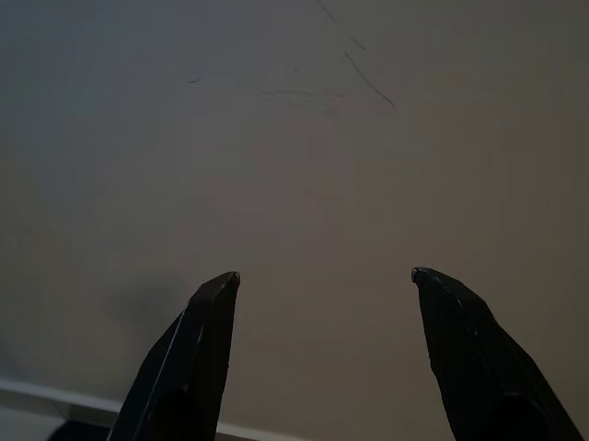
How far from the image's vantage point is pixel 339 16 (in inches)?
9.79

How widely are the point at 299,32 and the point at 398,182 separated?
142 millimetres

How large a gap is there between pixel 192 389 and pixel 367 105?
0.25m

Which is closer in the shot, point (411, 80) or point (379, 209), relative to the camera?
point (411, 80)

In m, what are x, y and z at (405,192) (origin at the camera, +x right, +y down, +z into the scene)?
(0.096, -0.021, 0.318)

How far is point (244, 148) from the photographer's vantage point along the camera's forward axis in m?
0.31

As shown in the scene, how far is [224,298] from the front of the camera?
0.318 feet

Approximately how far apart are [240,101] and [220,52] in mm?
38

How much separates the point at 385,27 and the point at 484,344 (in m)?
0.23

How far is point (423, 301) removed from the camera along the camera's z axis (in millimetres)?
107

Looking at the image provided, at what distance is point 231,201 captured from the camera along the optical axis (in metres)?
0.35

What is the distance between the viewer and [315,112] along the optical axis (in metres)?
0.29

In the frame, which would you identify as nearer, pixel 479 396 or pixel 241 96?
pixel 479 396

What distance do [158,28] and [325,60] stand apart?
0.405 ft

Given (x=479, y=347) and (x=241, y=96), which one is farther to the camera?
(x=241, y=96)

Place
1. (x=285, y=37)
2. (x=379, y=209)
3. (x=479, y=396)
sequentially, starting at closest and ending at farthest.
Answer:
(x=479, y=396), (x=285, y=37), (x=379, y=209)

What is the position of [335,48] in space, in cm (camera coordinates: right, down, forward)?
(3.0, -11.9, 26.0)

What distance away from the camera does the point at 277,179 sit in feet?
1.07

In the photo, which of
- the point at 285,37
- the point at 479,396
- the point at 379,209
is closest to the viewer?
the point at 479,396

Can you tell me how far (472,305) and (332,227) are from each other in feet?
0.87

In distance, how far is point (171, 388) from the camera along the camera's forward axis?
67 mm

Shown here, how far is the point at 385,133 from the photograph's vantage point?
0.29 meters

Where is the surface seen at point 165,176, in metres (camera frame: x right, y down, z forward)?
(-0.118, -0.038, 0.341)
